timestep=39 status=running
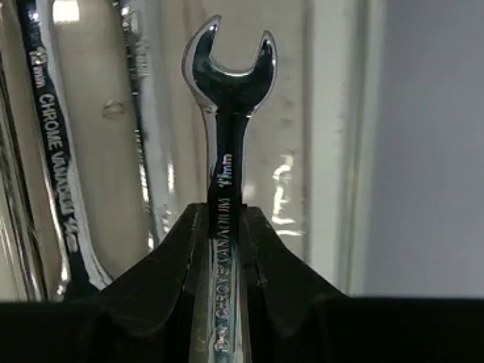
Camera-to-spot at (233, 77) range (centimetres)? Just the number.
13.2

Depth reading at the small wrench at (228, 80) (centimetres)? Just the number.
13.2

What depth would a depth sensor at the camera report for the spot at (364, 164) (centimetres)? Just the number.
27.1

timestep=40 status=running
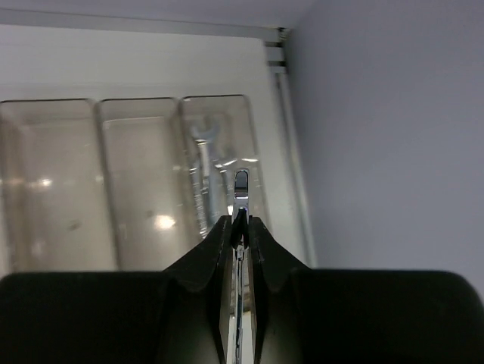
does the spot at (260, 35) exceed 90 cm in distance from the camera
No.

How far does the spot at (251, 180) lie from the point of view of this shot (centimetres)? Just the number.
38.4

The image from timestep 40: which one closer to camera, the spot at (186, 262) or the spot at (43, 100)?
spot at (186, 262)

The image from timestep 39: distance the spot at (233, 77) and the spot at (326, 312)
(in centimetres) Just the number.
10.0

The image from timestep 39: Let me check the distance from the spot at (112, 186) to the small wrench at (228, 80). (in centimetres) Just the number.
7.0

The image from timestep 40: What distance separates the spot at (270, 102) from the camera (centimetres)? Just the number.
41.3

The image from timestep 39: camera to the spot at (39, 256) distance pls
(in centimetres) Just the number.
17.9

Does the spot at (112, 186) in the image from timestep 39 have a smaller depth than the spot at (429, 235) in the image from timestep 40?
Yes.

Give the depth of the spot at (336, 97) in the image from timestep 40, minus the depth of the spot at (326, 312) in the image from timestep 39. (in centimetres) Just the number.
33.3

